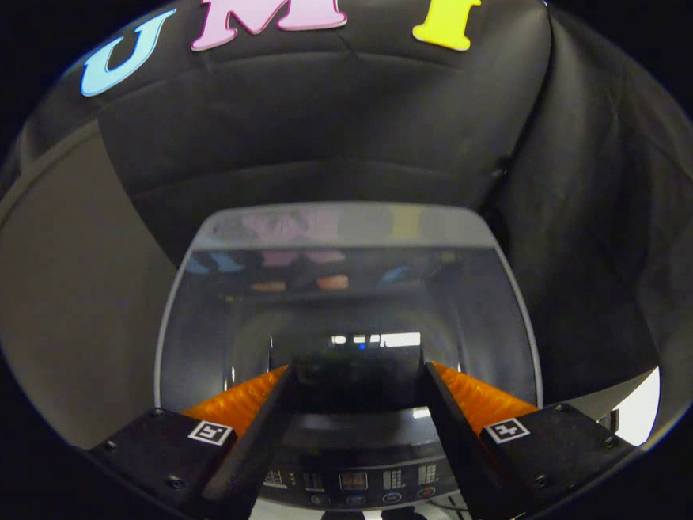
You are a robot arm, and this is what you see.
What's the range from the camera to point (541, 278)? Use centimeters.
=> Roughly 59.6 cm.
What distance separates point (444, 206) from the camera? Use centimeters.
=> Somewhere near 76.2 cm.
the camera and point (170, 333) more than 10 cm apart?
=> Yes
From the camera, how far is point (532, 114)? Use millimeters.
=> Close to 478 mm.
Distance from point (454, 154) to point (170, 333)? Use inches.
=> I get 29.9 in.
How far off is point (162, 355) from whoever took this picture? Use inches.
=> 8.4 in.
